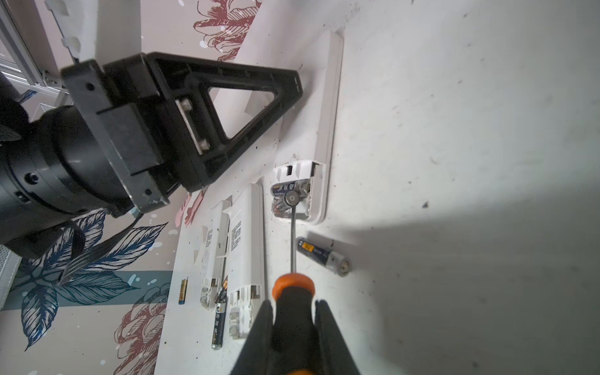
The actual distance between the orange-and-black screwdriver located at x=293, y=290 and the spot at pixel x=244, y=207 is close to 13 centimetres.
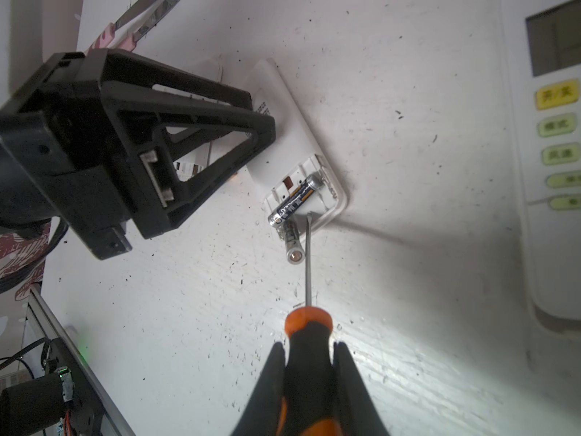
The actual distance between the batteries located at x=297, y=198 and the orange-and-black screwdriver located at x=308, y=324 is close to 8 centimetres.
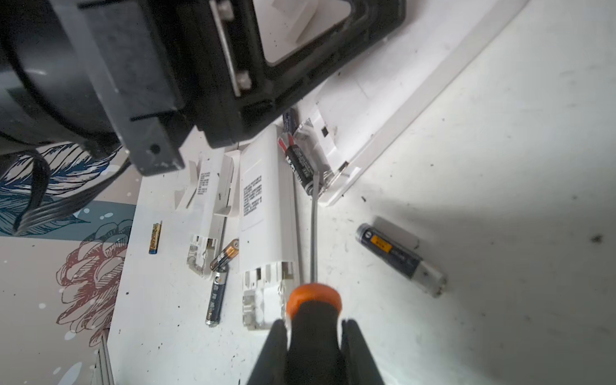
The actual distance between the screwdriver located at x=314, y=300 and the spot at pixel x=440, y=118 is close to 9 centimetres.
